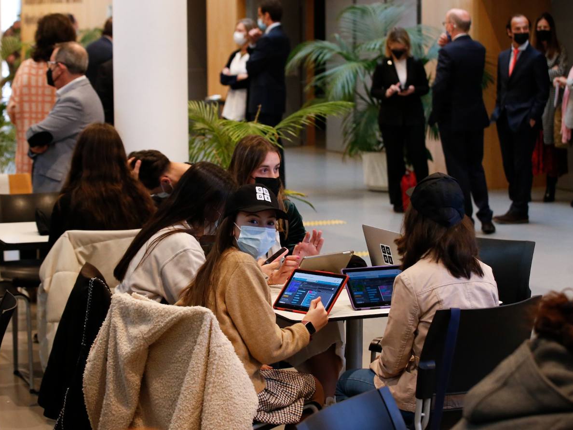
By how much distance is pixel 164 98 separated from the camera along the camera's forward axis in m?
6.14

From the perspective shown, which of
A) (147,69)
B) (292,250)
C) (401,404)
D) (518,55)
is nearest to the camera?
(401,404)

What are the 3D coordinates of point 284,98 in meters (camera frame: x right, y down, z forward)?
(-0.02, -1.20, 8.77)

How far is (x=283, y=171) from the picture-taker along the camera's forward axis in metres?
8.25

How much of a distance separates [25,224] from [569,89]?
6120 mm

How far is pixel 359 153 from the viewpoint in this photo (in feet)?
35.6

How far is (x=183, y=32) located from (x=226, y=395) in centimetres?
433

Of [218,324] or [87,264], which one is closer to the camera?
[218,324]

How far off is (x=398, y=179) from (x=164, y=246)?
6020 millimetres

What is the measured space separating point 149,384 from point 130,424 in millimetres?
150

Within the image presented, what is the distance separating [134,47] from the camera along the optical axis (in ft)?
19.9

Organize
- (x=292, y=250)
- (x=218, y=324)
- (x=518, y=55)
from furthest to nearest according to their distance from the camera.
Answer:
(x=518, y=55) > (x=292, y=250) > (x=218, y=324)

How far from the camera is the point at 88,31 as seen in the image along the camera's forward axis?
13.6m

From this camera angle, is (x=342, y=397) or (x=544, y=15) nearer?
(x=342, y=397)

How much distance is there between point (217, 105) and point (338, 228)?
1.82 meters

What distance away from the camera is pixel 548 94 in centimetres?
808

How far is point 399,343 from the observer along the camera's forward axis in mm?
2815

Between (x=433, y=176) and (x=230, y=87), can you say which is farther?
(x=230, y=87)

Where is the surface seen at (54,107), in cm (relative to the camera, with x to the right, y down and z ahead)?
(-164, -76, 602)

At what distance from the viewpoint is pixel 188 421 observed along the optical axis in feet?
7.65

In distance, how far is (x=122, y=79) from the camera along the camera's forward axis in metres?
6.16

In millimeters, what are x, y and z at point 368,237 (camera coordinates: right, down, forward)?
(364, 101, 3786)

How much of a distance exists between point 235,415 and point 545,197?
8099 millimetres
